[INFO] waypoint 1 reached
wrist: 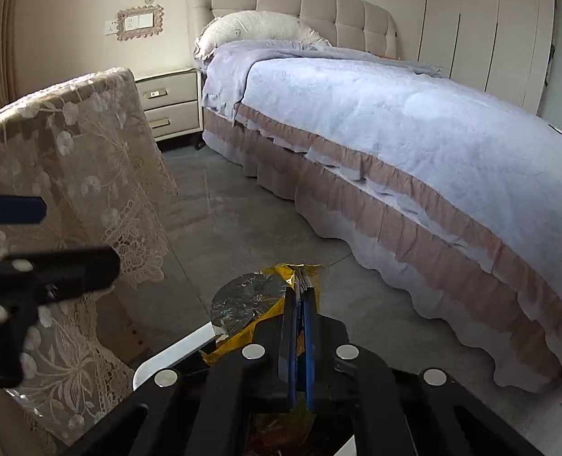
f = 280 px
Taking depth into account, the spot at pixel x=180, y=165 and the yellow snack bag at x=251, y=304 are 130.1 centimeters apart.
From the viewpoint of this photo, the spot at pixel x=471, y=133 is 38.6 centimeters away.
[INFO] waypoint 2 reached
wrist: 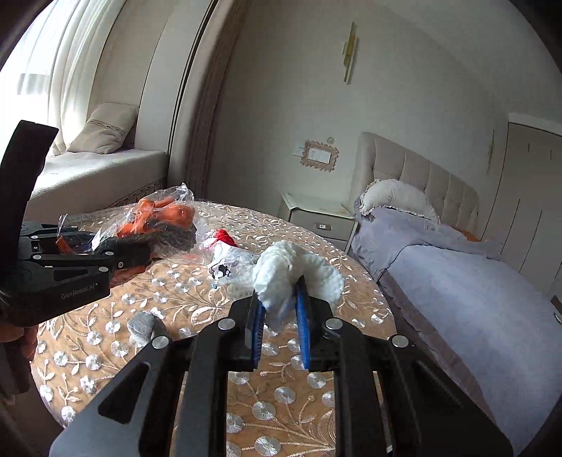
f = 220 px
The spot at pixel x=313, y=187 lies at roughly 163.2 centimeters from the camera.
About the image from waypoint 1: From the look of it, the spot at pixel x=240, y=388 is 6.3 centimeters from the camera.
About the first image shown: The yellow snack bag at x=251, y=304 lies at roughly 12.9 centimeters from the camera.
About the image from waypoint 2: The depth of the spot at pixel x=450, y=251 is 101.4 centimeters.
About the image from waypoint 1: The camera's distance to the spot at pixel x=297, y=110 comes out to 75.4 centimeters.
